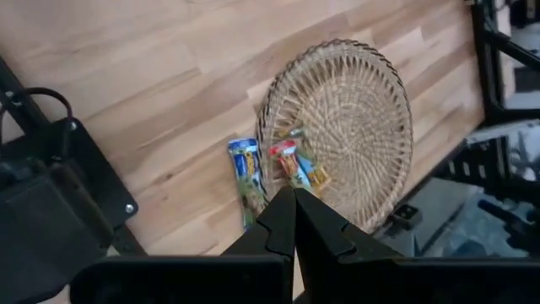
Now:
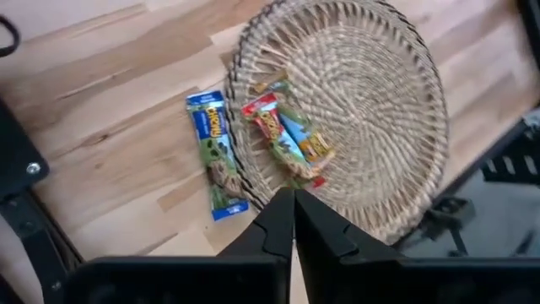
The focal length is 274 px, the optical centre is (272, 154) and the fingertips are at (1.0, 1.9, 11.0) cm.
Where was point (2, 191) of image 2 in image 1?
[112, 226]
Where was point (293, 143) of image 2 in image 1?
[304, 176]
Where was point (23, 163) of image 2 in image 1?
[122, 206]
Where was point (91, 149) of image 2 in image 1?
[160, 186]
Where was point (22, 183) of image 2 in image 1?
[123, 219]
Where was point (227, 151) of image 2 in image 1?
[258, 184]
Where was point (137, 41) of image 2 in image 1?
[193, 99]
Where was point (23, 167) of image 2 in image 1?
[123, 209]
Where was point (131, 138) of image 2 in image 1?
[187, 176]
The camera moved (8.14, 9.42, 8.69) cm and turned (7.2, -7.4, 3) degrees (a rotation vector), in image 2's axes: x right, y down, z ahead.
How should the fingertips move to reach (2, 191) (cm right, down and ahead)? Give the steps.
Match in image 1: (112, 226)
Lens distortion: small
Corrected for the turn = (112, 226) rotated by (-7.2, 7.4, -3) degrees = (155, 266)
Shift in x = 155 - 2 = 153 px
Pixels from centre = 155 - 272 = -117 px
Depth = (focal length × move right - pixels from centre × move ahead) / shift = (274 × 8.14 - (-117) × 8.69) / 153 = (2230.36 - (-1016.73)) / 153 = 3247.09 / 153 = 21.2 cm
Right of the camera ≈ -21.1 cm
Down from the camera ≈ 2.9 cm
Offset = (right, down, depth) - fingertips = (-21.1, 2.9, 21.2) - (1.0, 1.9, 11.0) = (-22.1, 1.0, 10.2) cm
Would the fingertips close on that exact spot? no
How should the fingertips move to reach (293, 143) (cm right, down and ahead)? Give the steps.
Match in image 1: (304, 176)
Lens distortion: small
Corrected for the turn = (304, 176) rotated by (-7.2, 7.4, -3) degrees = (344, 209)
Shift in y = 209 - 143 = 66 px
Pixels from centre = 209 - 154 = 55 px
Depth = (focal length × move down - pixels from centre × move ahead) / shift = (274 × 9.42 - 55 × 8.69) / 66 = (2581.08 - 477.95) / 66 = 2103.13 / 66 = 31.9 cm
Right of the camera = (x - centre x) × depth / focal length = (293 - 272) × 31.9 / 274 = 2.4 cm
Down from the camera = (y - centre y) × depth / focal length = (143 - 154) × 31.9 / 274 = -1.3 cm
Offset = (right, down, depth) - fingertips = (2.4, -1.3, 31.9) - (1.0, 1.9, 11.0) = (1.4, -3.2, 20.9) cm
Would the fingertips close on that exact spot? no
